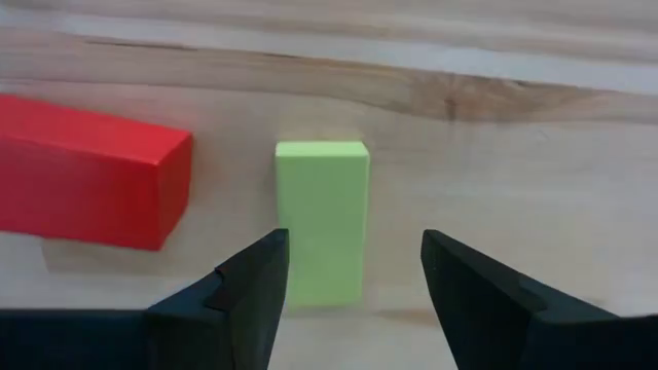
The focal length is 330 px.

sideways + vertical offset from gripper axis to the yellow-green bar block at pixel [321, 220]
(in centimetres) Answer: left: 1.3; up: 0.7
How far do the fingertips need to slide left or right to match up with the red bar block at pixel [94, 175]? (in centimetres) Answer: left: 7.1
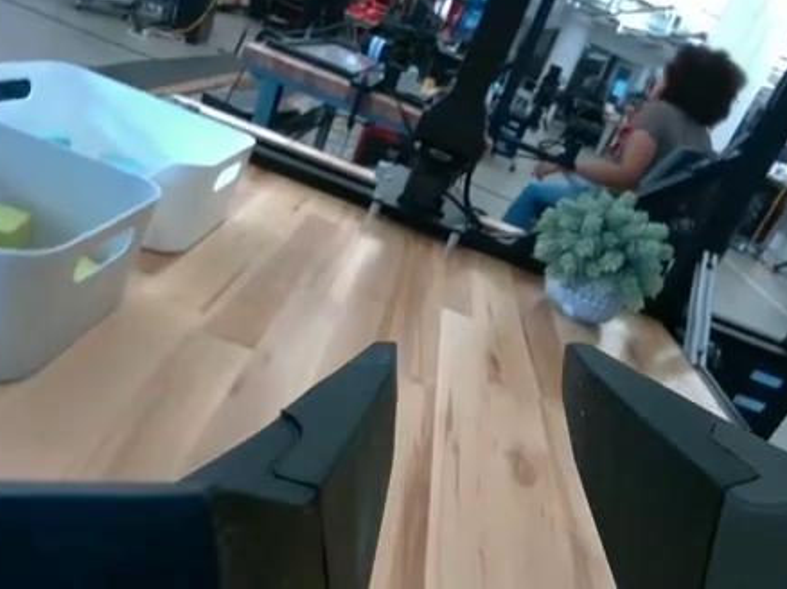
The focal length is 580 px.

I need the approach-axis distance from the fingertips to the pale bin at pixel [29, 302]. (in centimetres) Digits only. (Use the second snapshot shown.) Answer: 15.7
